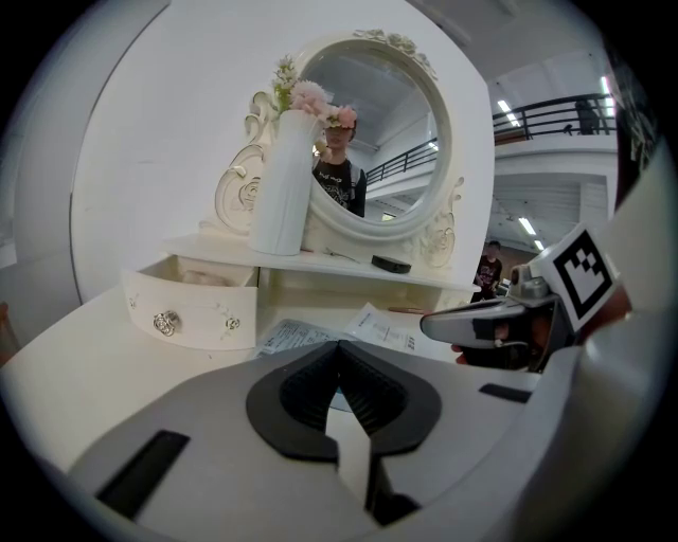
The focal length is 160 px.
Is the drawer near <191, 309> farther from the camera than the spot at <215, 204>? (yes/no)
no

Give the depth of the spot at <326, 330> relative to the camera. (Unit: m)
In this image, the depth of the spot at <326, 330> is roughly 0.227 meters.

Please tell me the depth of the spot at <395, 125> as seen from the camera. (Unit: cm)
The spot at <395, 125> is at a depth of 358.2 centimeters.

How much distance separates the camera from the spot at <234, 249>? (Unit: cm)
Along the camera's viewing axis, the spot at <234, 249> is 21.9 centimeters out.

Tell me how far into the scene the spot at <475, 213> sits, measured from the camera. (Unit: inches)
In this image, the depth of the spot at <475, 213> is roughly 19.2 inches.

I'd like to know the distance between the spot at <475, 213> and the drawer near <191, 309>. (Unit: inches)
The vector from the spot at <475, 213> to the drawer near <191, 309> has a length of 31.8 inches.

